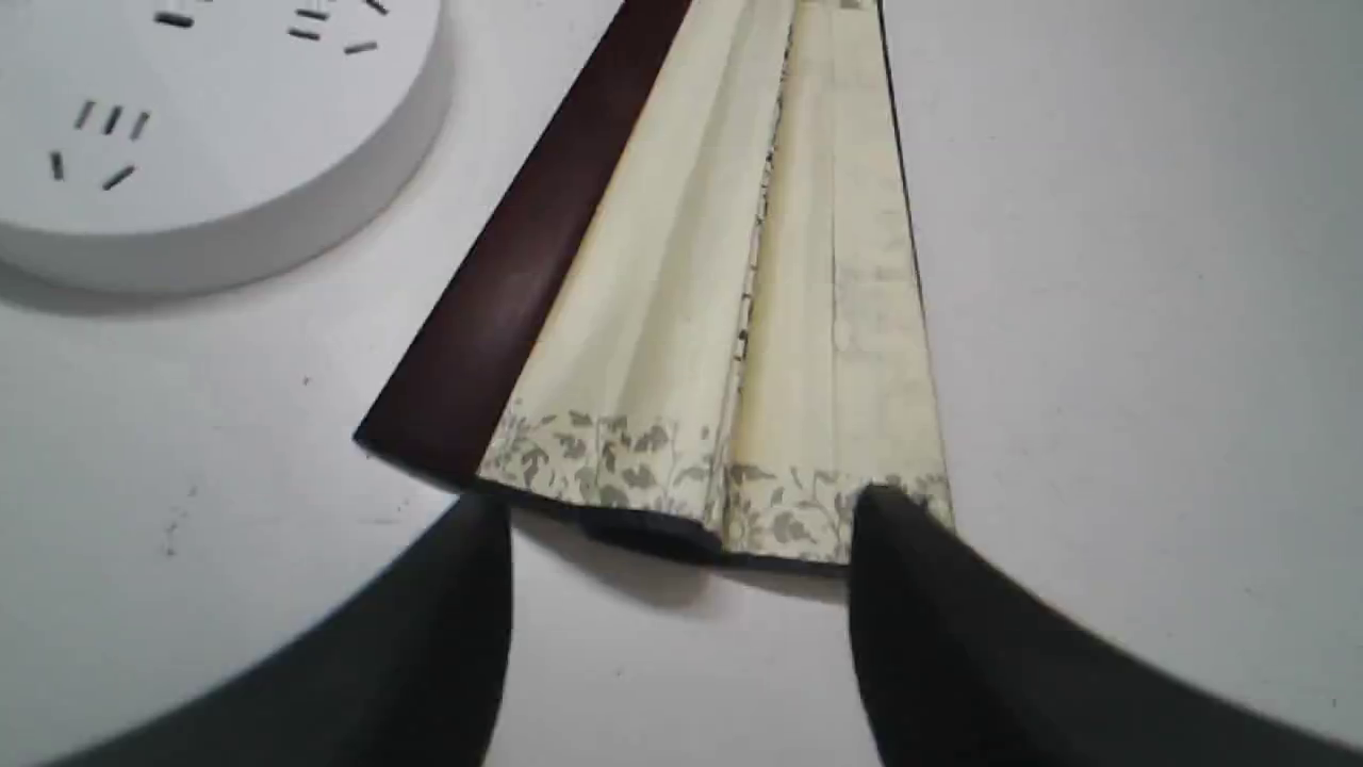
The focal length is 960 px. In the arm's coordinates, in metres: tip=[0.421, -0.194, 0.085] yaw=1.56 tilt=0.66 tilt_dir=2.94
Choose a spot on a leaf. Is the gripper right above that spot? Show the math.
Leaf: at (612, 496)
Where the gripper would land: (603, 592)
Error right in the picture: about 0.000 m
Error up in the picture: about 0.019 m
Picture right, in the arm's axes = (cos(yaw), sin(yaw)) = (cos(1.56), sin(1.56)) = (0.011, 1.000)
Picture up, in the arm's axes = (-sin(yaw), cos(yaw)) = (-1.000, 0.011)
Move = error right * picture right + error up * picture up = 0.000 * (0.011, 1.000) + 0.019 * (-1.000, 0.011) = (-0.019, 0.000) m
Goal = tip + move = (0.421, -0.194) + (-0.019, 0.000) = (0.402, -0.194) m
Distance to move = sqrt((-0.019)^2 + 0.000^2) = 0.019 m
Lined up (within 0.02 m)? 0.019 < 0.02, so yes
